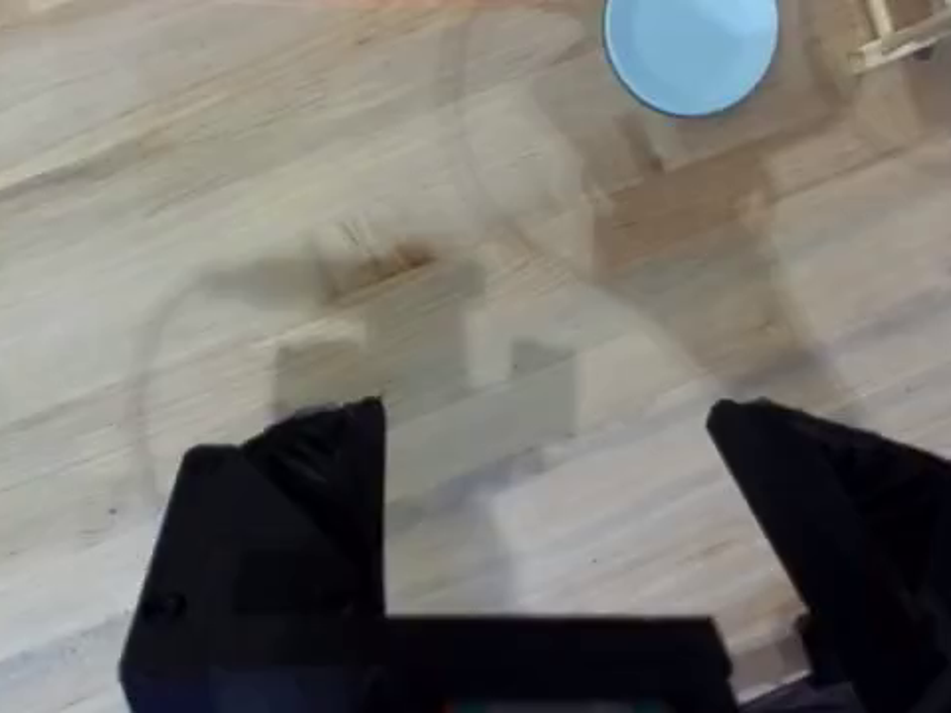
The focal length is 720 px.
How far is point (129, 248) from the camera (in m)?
0.456
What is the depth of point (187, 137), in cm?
45.5
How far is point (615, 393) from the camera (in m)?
0.481
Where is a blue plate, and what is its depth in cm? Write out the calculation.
Position in the image: (692, 48)
Opposite edges: (609, 58), (771, 58)
Size in pixels = 771 - 609 = 162 px
Physical size ≈ 10.8 cm
Depth = focal length * physical size / size in pixels = 720 * 10.8 / 162 = 48.0 cm
